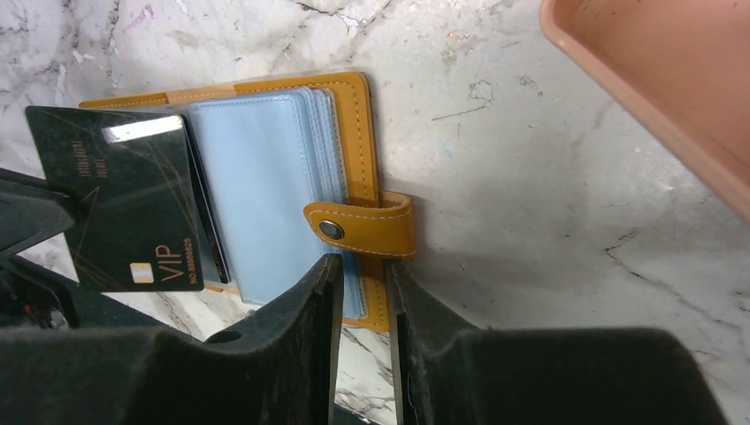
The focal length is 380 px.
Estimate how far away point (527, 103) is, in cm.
10.7
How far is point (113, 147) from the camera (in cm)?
15.0
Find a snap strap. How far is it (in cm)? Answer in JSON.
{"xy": [358, 228], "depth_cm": 13.2}
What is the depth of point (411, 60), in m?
0.118
